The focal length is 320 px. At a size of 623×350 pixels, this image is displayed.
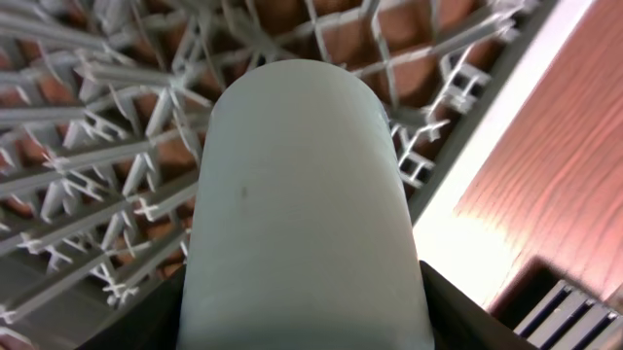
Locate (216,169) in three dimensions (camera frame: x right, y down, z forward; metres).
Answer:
(-0.026, -0.001, 0.090)

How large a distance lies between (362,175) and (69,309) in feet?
0.960

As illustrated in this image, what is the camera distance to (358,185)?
8.3 centimetres

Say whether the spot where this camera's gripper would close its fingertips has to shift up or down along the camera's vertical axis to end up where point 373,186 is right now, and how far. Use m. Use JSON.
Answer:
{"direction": "up", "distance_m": 0.031}

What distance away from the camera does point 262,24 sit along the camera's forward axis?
0.713ft

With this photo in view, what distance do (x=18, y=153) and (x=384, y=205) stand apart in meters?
0.307

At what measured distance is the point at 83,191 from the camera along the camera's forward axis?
25.1 cm

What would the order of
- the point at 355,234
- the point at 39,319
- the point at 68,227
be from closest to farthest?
the point at 355,234, the point at 68,227, the point at 39,319

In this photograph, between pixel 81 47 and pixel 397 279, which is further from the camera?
pixel 81 47

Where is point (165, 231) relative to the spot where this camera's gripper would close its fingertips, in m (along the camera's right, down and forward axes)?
(-0.118, 0.014, 0.166)

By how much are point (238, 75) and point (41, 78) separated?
0.497ft

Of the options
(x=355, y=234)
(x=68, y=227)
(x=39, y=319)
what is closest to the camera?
(x=355, y=234)

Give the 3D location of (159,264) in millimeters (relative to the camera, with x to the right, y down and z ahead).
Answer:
(-128, 79, 270)

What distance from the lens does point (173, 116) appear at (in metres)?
0.235

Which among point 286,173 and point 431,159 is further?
point 431,159

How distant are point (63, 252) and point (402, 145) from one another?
0.290 metres

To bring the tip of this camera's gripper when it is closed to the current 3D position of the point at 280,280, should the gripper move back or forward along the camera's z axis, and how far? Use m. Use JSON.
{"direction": "back", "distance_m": 0.027}

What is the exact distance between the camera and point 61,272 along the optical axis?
24.9 centimetres

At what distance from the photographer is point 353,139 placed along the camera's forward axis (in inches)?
3.54

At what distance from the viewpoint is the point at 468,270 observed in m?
0.259

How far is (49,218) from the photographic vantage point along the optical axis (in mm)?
259

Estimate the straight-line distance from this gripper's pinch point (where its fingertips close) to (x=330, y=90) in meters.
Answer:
0.061

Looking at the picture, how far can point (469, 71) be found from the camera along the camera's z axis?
0.212 metres

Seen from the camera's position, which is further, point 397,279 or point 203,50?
point 203,50

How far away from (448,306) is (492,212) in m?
0.206

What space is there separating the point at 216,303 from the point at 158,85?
0.661ft

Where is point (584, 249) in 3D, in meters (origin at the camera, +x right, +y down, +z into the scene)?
(0.218, 0.060, 0.247)
